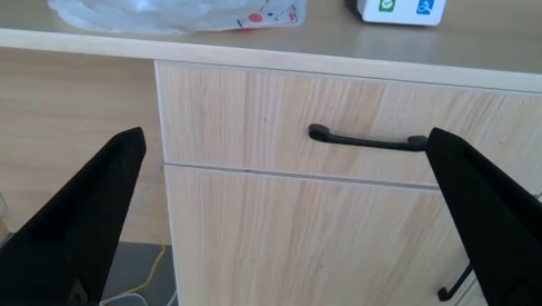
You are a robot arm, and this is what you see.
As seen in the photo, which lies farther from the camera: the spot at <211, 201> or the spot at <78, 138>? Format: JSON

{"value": "spot at <78, 138>"}

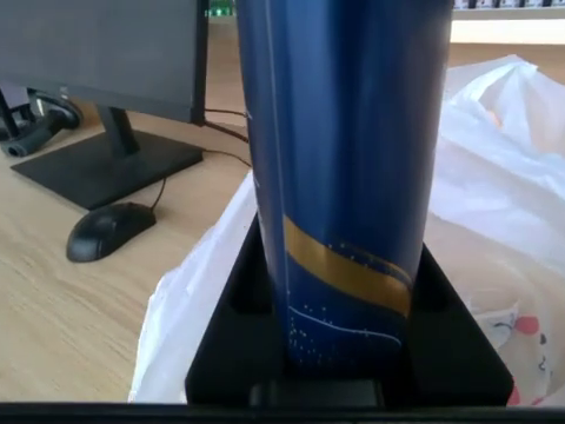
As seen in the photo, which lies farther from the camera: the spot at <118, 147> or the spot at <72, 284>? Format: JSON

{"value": "spot at <118, 147>"}

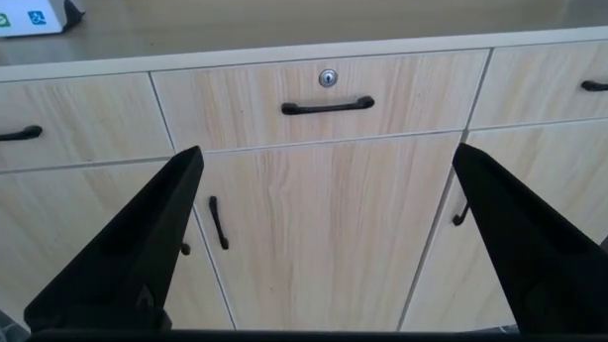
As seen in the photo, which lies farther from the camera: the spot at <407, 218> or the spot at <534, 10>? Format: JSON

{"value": "spot at <407, 218>"}

